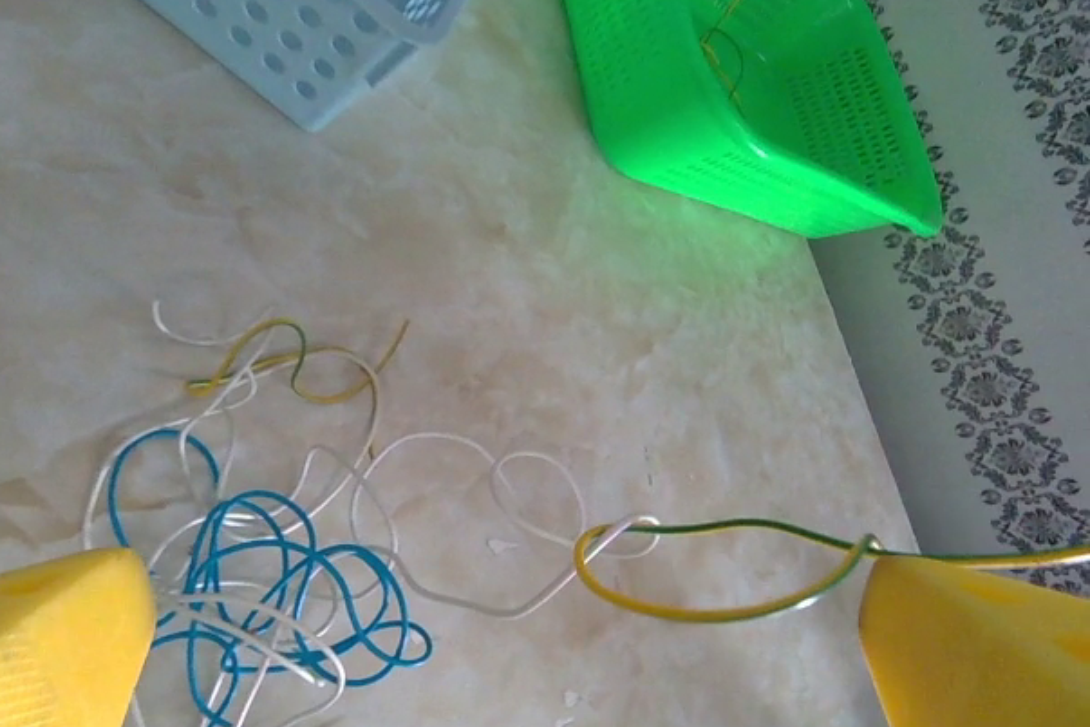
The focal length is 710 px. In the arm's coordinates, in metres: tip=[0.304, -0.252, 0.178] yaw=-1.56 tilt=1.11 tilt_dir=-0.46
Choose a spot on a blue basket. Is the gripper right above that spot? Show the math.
Blue basket: at (313, 6)
Going straight down, the gripper lands at: (121, 637)
Offset right in the image ≈ -0.005 m, after correcting for the viewing angle (in raw pixels, the point is right of the landing spot)
Offset up in the image ≈ 0.195 m
Image right, in the arm's axes = (cos(yaw), sin(yaw)) = (cos(-1.56), sin(-1.56)) = (0.011, -1.000)
Image up, in the arm's axes = (-sin(yaw), cos(yaw)) = (1.000, 0.011)
Move = offset right × image right + offset up × image up = -0.005 × (0.011, -1.000) + 0.195 × (1.000, 0.011) = (0.195, 0.007) m
Goal = tip + move = (0.304, -0.252) + (0.195, 0.007) = (0.499, -0.245) m
Distance to move = √(0.195² + 0.007²) = 0.195 m
Lined up (within 0.02 m)? 0.195 ≥ 0.02, so no
